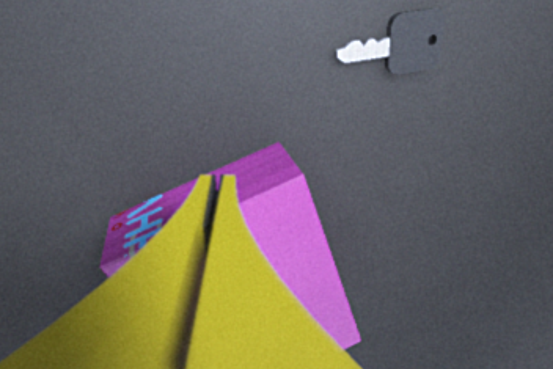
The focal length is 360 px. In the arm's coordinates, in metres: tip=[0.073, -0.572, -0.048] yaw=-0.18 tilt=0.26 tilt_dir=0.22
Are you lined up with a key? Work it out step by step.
Key: pixel (402, 43)
Spot straight below the gripper: (199, 120)
Error right in the picture: about 0.077 m
Error up in the picture: about 0.023 m
Picture right, in the arm's axes = (cos(yaw), sin(yaw)) = (cos(-0.18), sin(-0.18)) = (0.984, -0.179)
Picture up, in the arm's axes = (-sin(yaw), cos(yaw)) = (0.179, 0.984)
Move = error right * picture right + error up * picture up = 0.077 * (0.984, -0.179) + 0.023 * (0.179, 0.984) = (0.080, 0.009) m
Goal = tip + move = (0.073, -0.572) + (0.080, 0.009) = (0.153, -0.563) m
Length of the move = sqrt(0.080^2 + 0.009^2) = 0.081 m
Lined up (within 0.02 m)? 0.081 >= 0.02, so no
